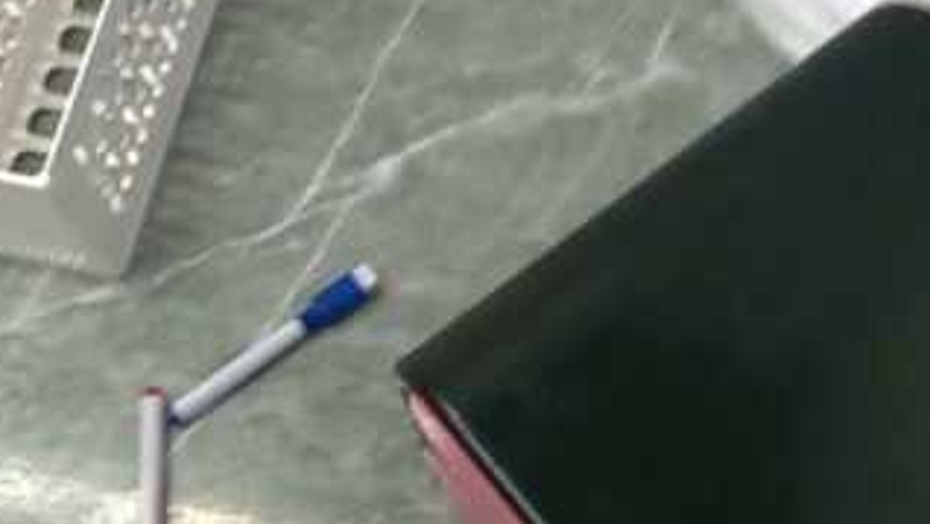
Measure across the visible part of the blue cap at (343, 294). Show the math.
Real size ≈ 3.8 cm
Edge pixels: (305, 324), (373, 273)
Size in pixels = √((373 − 305)² + (324 − 273)²) = 85 px
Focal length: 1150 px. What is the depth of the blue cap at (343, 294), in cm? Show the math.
Depth = focal length × real size / size in pixels = 1150 × 3.8 / 85 = 51.4 cm
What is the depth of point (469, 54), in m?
0.553
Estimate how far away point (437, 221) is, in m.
0.530
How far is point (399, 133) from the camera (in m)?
0.545
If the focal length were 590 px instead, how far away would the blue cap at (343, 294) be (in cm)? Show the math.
Depth = focal length × real size / size in pixels = 590 × 3.8 / 85 = 26.4 cm
